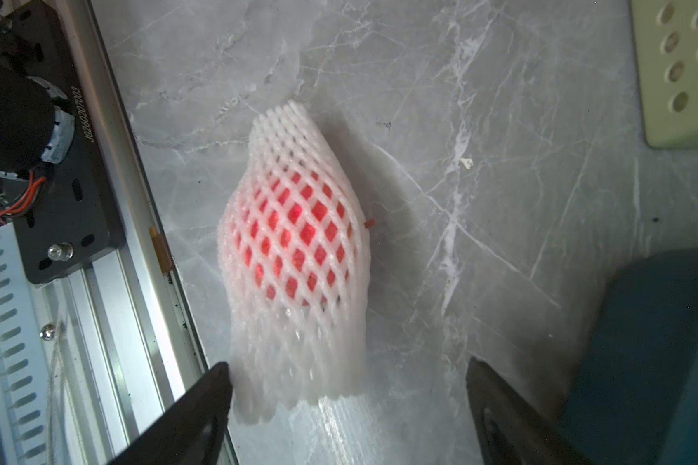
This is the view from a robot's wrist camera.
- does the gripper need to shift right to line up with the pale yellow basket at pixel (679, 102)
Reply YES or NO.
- YES
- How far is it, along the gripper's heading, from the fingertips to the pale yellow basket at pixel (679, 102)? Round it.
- That'd be 9 cm.
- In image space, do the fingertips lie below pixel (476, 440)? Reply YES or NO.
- NO.
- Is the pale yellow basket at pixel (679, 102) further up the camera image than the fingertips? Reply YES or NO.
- YES.
